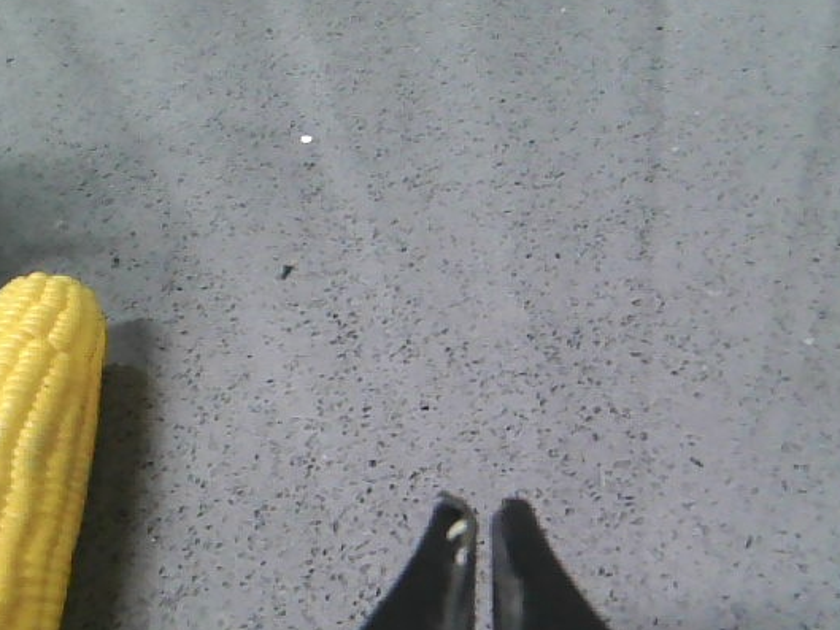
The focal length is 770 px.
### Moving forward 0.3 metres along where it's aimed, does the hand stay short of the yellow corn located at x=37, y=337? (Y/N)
N

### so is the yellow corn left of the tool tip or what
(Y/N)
Y

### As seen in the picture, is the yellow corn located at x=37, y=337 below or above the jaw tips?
above

